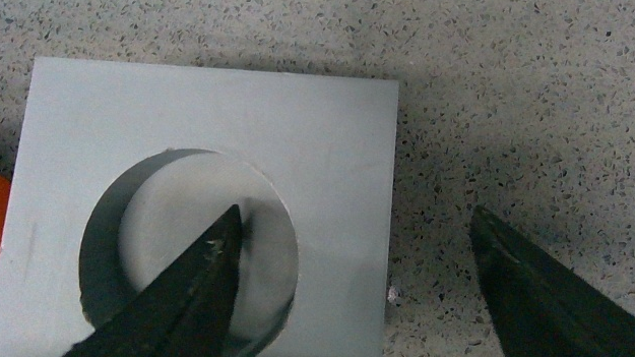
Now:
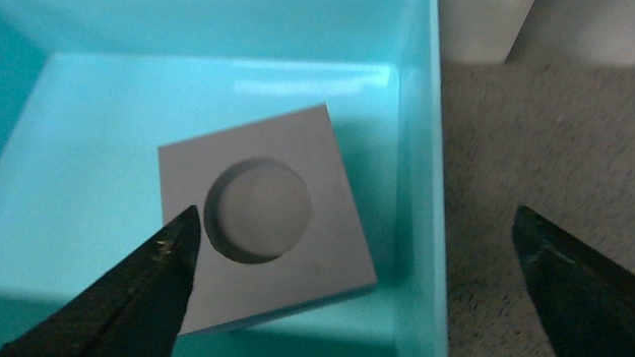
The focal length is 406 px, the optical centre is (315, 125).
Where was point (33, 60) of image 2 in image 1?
out of view
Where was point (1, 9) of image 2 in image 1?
out of view
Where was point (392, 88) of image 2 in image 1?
out of view
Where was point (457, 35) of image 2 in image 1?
out of view
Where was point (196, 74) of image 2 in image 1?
out of view
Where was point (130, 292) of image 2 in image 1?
on the gripper
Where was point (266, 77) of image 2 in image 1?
out of view
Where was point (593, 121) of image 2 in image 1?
out of view
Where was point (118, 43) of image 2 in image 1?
out of view
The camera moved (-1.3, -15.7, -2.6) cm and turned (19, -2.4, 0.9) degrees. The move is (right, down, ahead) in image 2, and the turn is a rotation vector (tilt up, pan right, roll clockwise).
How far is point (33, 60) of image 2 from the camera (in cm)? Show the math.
Same point in image 1: out of view, so can't triangulate
Depth by eye ≈ 33.2 cm
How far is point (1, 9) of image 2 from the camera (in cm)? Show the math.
Same point in image 1: out of view, so can't triangulate
Depth by eye ≈ 29.9 cm
